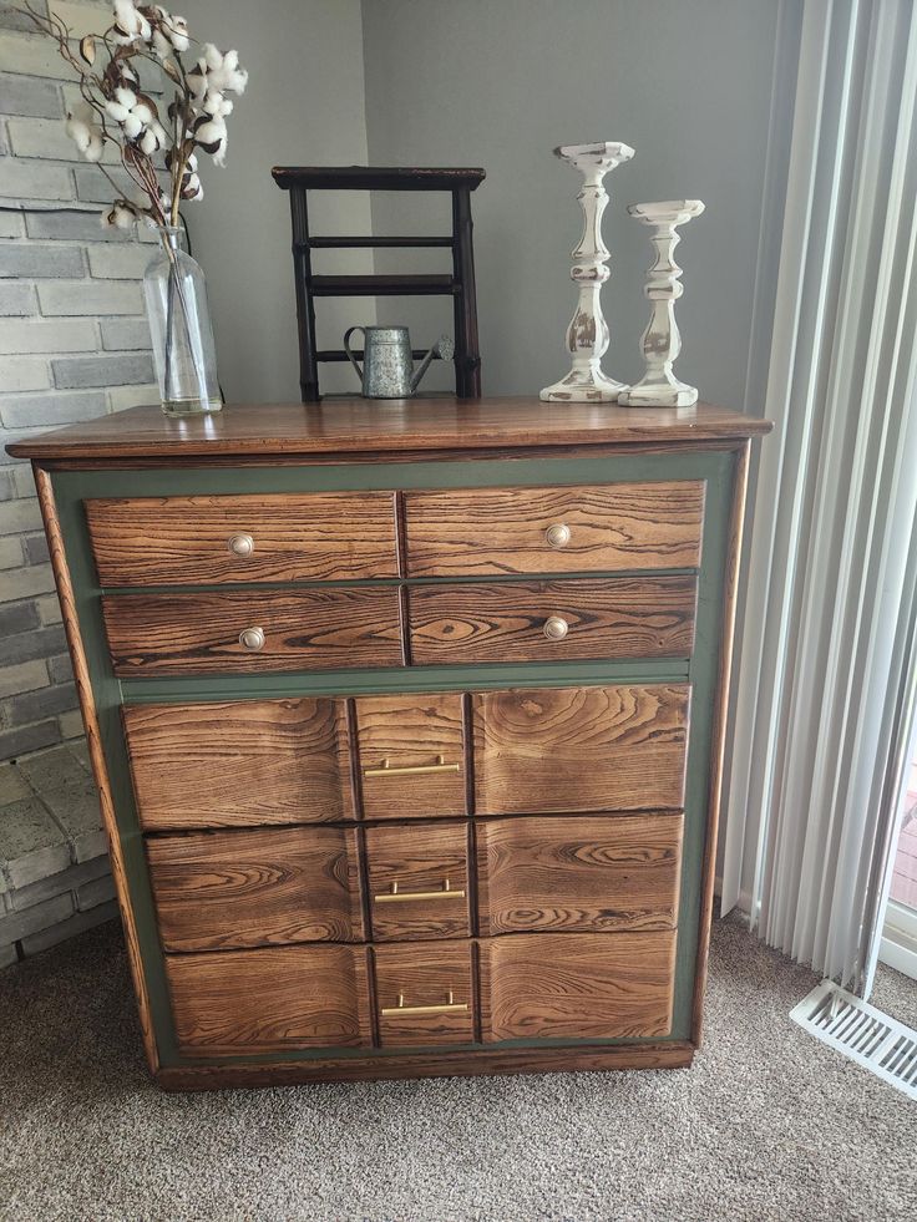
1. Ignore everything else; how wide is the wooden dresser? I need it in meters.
0.95
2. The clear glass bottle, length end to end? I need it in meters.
0.28
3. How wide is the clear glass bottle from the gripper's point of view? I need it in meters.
0.09
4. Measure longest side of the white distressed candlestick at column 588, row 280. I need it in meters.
0.39
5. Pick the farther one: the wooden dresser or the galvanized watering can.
galvanized watering can
